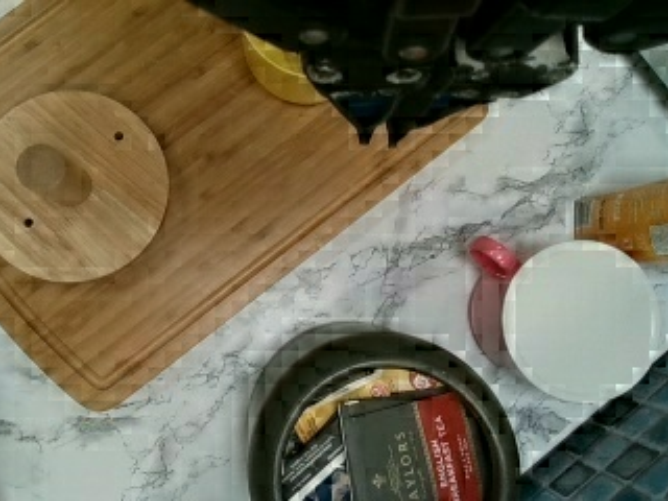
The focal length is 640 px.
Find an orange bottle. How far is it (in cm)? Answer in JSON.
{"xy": [639, 213], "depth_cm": 44.7}
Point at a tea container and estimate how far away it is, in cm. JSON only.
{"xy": [274, 387], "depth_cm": 39.3}
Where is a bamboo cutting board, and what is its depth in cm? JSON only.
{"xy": [232, 241], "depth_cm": 50.1}
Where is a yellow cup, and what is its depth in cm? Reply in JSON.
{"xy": [280, 74], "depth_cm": 43.9}
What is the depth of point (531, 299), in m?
0.441
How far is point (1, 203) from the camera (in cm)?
47.1
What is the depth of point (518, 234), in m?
0.530
